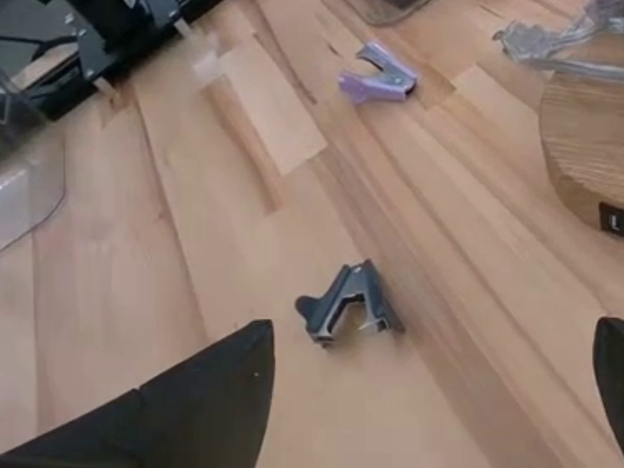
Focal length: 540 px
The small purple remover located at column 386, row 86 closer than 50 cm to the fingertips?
yes
